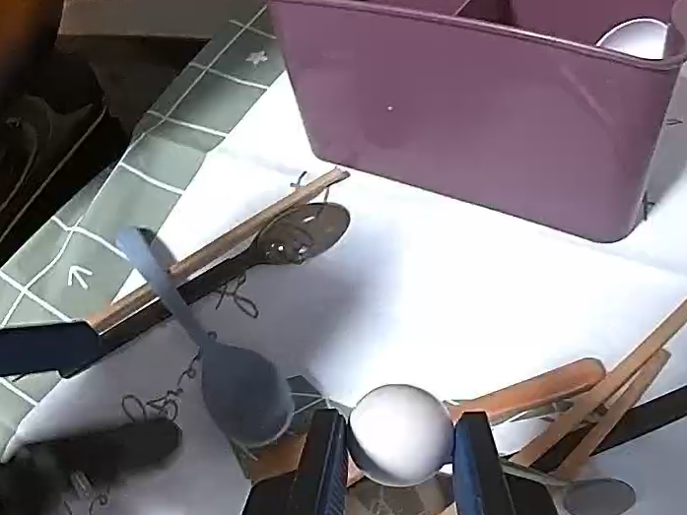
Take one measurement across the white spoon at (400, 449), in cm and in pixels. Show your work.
Physical size: about 2.1 cm
Opposite edges: (400, 384), (400, 486)
Apparent size = 486 - 384 = 102 px
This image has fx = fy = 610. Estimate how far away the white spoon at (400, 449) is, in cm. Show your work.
Depth = focal length * physical size / apparent size = 610 * 2.1 / 102 = 12.6 cm
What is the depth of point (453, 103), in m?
0.25
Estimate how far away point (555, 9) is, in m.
0.27
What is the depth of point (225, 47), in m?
0.39
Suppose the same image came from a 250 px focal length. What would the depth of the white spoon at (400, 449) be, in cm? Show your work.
Depth = focal length * physical size / apparent size = 250 * 2.1 / 102 = 5.1 cm
